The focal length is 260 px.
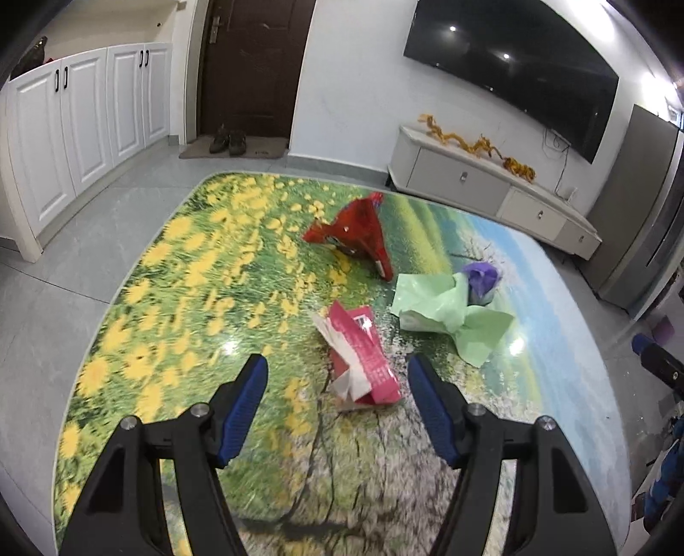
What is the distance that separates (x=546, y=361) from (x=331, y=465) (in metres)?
0.24

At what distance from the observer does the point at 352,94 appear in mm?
1147

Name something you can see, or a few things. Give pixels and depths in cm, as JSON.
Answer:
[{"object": "red snack bag", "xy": [359, 231], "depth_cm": 19.9}, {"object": "purple wrapper", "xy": [483, 278], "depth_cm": 19.0}, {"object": "crumpled green bag", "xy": [444, 312], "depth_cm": 17.5}]

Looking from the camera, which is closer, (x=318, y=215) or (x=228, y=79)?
(x=318, y=215)

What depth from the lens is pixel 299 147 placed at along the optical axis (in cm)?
140.6

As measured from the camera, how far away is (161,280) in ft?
0.62

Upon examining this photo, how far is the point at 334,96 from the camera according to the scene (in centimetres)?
116.3

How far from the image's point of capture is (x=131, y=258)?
30.48 inches

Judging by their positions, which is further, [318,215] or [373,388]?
[318,215]

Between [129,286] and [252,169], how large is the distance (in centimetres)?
147.2

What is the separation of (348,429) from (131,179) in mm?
1875

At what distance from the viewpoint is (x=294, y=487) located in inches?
4.45

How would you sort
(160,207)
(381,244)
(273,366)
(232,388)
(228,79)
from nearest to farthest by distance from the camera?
(232,388) < (273,366) < (381,244) < (160,207) < (228,79)

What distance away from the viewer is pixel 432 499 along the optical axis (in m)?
0.12

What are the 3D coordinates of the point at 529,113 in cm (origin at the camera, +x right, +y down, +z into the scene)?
(113.8, -104.3, 98.8)

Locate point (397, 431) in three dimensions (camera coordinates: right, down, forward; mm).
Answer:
(38, 91, 147)

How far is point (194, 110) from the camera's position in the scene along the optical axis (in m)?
1.57

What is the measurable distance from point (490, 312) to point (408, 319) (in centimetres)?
6.8
